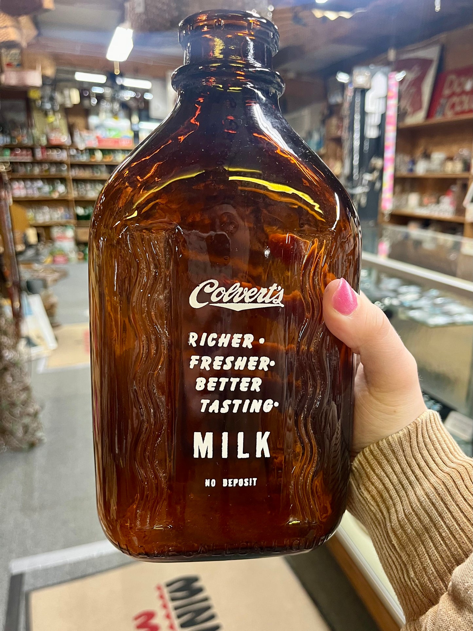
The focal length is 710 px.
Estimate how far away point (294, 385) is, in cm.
32.6
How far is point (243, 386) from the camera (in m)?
0.318
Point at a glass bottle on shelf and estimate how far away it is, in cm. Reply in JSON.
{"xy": [222, 318], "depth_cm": 31.2}
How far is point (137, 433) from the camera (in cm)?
32.8
